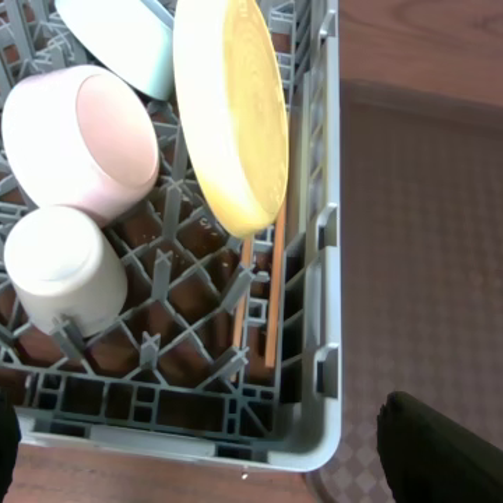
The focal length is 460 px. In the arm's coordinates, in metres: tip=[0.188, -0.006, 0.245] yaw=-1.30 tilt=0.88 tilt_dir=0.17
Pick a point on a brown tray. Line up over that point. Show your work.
Brown tray: at (491, 312)
Going straight down, the gripper lands at: (158, 435)
Offset right in the image: about 0.292 m
Offset up in the image: about 0.106 m
Image right, in the arm's axes = (cos(yaw), sin(yaw)) = (cos(-1.30), sin(-1.30)) = (0.267, -0.964)
Image up, in the arm's axes = (-sin(yaw), cos(yaw)) = (0.964, 0.267)
Move = offset right * image right + offset up * image up = 0.292 * (0.267, -0.964) + 0.106 * (0.964, 0.267) = (0.180, -0.253) m
New position = tip + move = (0.188, -0.006) + (0.180, -0.253) = (0.368, -0.259) m
Distance to move = sqrt(0.180^2 + (-0.253)^2) = 0.310 m
Lined up before the move (within 0.02 m)? 0.310 >= 0.02, so no
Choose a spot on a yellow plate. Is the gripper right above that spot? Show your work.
Yellow plate: at (229, 92)
Going straight down, the gripper lands at: (158, 435)
Offset right in the image: about 0.031 m
Offset up in the image: about 0.183 m
Image right, in the arm's axes = (cos(yaw), sin(yaw)) = (cos(-1.30), sin(-1.30)) = (0.267, -0.964)
Image up, in the arm's axes = (-sin(yaw), cos(yaw)) = (0.964, 0.267)
Move = offset right * image right + offset up * image up = 0.031 * (0.267, -0.964) + 0.183 * (0.964, 0.267) = (0.185, 0.019) m
New position = tip + move = (0.188, -0.006) + (0.185, 0.019) = (0.373, 0.013) m
Distance to move = sqrt(0.185^2 + 0.019^2) = 0.186 m
Lined up (within 0.02 m)? 0.186 >= 0.02, so no
